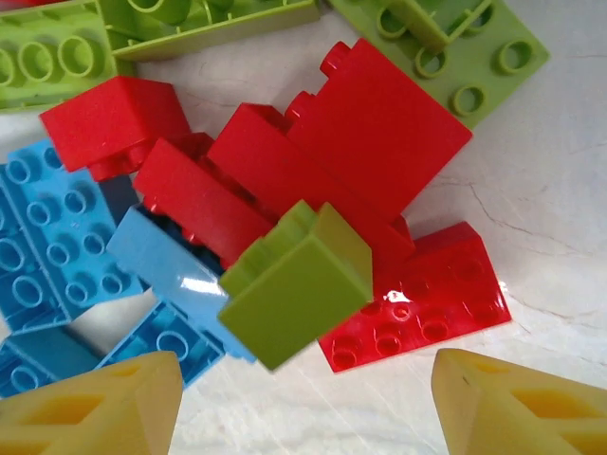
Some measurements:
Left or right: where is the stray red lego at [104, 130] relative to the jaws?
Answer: Left
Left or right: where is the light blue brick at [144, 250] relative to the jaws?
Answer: Left
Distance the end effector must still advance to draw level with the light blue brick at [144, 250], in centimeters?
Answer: Approx. 3.7 centimeters
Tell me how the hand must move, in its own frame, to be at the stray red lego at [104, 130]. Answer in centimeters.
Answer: Left by 6.0 centimeters; up by 5.0 centimeters; forward by 4.5 centimeters
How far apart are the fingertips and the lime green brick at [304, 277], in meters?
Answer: Approx. 0.029 meters
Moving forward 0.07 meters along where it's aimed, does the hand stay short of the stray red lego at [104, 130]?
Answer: No
